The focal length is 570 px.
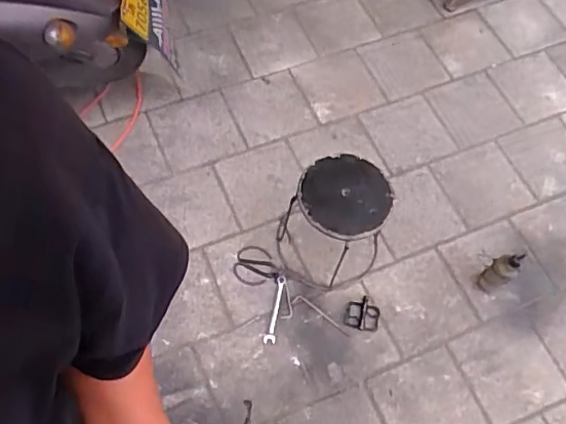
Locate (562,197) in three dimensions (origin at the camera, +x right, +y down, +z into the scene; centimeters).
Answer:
(84.4, -4.5, 177.6)

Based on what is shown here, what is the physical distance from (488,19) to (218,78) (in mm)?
980

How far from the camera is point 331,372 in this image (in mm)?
1475

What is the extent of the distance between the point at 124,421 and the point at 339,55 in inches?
66.29

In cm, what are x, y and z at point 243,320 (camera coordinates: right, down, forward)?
(-10.5, 28.7, 151.2)

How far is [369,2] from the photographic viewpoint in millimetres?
2034

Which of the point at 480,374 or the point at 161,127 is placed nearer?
the point at 480,374

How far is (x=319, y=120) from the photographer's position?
1.82 m

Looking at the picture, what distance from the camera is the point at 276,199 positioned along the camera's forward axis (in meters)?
1.66

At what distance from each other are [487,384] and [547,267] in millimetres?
410

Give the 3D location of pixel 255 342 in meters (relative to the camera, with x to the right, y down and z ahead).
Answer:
(-0.071, 0.342, 1.489)

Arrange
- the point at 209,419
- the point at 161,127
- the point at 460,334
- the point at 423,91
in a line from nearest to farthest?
the point at 209,419, the point at 460,334, the point at 161,127, the point at 423,91

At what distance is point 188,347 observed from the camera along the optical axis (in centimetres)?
143.4

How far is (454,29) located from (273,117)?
0.72 meters

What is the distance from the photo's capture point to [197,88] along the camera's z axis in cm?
176.3

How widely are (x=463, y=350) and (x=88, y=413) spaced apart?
124.4 cm

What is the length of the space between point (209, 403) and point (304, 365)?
25.8 cm

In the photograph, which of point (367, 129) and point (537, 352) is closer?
point (537, 352)

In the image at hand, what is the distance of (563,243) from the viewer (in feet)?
5.63

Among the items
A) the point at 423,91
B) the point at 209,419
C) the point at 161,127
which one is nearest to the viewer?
the point at 209,419

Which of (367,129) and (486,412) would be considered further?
(367,129)

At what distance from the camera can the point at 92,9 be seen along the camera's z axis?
1310 mm

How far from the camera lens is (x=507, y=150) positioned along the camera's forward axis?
1.83m
